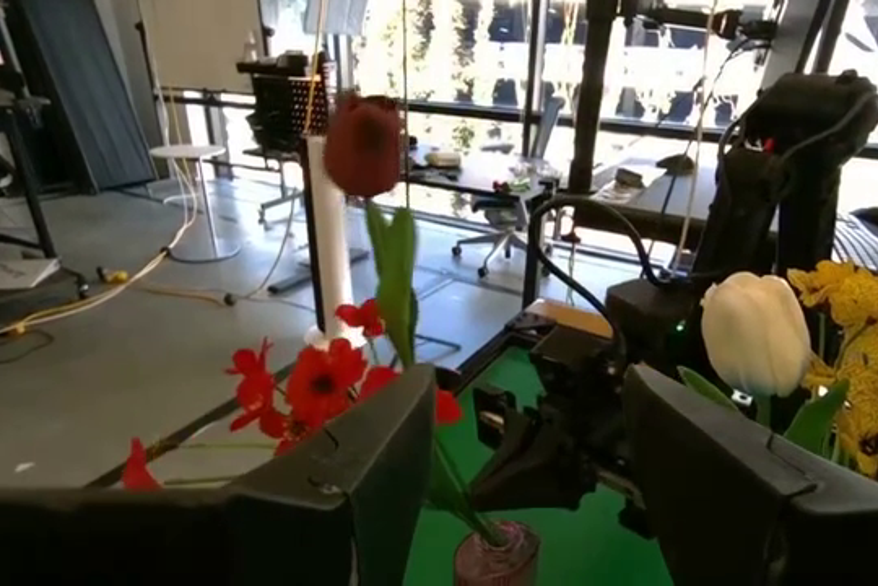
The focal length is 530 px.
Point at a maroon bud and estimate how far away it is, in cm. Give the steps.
Position in the image: (366, 145)
Opposite edges: (360, 195), (366, 98)
Size in pixels = sqrt((366 - 360)**2 + (195 - 98)**2) = 97 px
True size ~ 4.1 cm
Distance from the camera = focal length * true size / size in pixels = 530 * 4.1 / 97 = 22.4 cm
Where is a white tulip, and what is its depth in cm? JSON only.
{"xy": [755, 336], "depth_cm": 18.8}
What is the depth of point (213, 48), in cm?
348.7
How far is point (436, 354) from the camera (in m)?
2.303
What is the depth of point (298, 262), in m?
3.117
